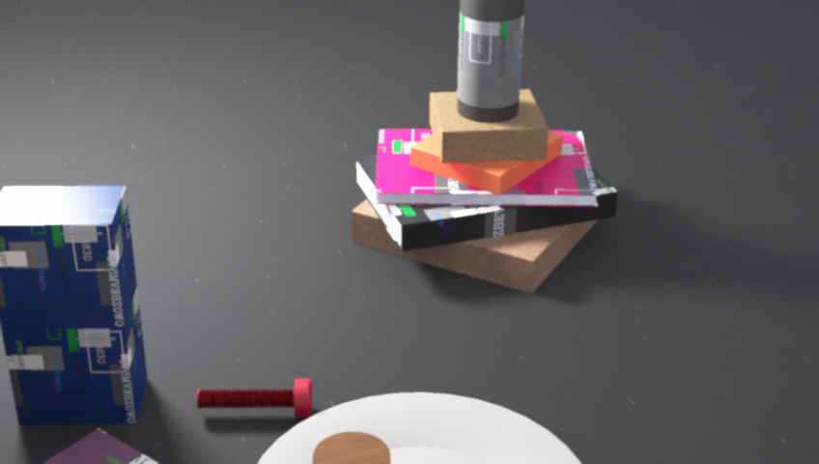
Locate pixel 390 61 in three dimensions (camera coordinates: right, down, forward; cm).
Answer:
(-2.5, -22.4, 165.5)

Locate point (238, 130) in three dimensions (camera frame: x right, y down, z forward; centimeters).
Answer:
(-19.9, -11.7, 146.0)

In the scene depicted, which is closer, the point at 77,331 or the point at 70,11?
the point at 77,331

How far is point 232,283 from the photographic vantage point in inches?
45.89

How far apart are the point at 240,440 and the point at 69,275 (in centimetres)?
18.1

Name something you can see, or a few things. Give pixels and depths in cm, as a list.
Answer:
- box (70,305): 92.7 cm

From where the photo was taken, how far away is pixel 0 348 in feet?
3.513

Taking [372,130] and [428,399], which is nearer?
[428,399]

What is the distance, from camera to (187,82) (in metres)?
1.586

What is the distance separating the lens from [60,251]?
35.61 inches

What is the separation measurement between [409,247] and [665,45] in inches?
28.19

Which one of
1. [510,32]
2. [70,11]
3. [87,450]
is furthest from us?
[70,11]

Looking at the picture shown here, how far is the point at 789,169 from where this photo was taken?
138.5cm

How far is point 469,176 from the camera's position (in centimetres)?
117.3

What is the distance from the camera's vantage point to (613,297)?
3.776 ft

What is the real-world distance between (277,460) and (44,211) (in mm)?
248

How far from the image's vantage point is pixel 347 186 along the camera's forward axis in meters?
1.341

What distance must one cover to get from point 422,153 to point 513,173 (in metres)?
0.091
